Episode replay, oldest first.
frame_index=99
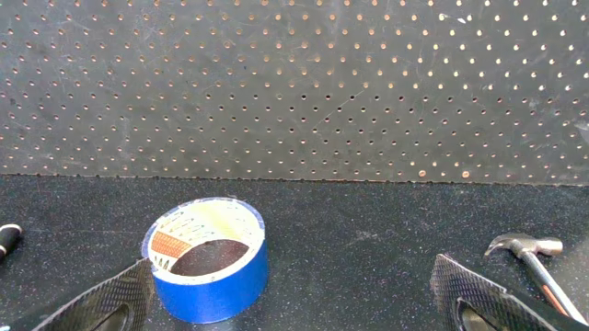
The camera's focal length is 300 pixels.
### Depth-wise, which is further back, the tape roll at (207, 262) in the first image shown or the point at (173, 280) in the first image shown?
the tape roll at (207, 262) in the first image shown

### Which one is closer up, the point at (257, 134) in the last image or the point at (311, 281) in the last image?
the point at (311, 281) in the last image

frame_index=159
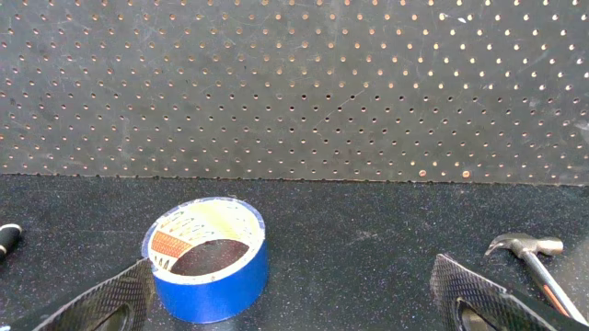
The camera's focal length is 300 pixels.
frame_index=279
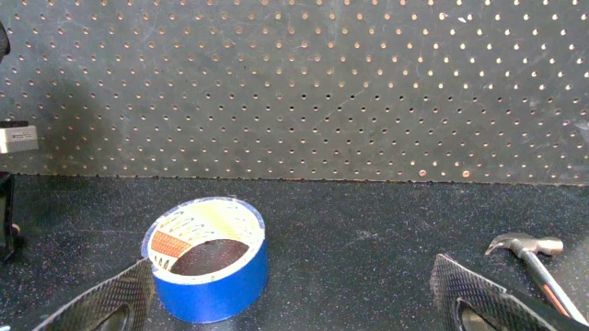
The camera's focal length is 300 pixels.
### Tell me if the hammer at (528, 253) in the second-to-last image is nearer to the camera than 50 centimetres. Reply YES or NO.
YES

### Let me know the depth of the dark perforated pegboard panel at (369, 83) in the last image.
31.1 centimetres

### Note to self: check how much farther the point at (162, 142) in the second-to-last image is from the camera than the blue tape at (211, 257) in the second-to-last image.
8.5 centimetres

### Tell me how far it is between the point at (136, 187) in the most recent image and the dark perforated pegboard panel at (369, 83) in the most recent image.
29.6 centimetres

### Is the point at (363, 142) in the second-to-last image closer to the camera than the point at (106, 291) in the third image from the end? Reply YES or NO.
NO

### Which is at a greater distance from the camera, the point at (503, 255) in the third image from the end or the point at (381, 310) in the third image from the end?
the point at (503, 255) in the third image from the end

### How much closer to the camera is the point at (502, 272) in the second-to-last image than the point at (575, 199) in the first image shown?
7.9 centimetres

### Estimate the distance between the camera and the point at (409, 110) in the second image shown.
32.2 centimetres

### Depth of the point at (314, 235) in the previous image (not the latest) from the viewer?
29.5 centimetres

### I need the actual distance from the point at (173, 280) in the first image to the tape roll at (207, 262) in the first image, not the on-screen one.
6.9 centimetres

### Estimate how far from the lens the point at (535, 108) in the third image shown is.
31.4 centimetres

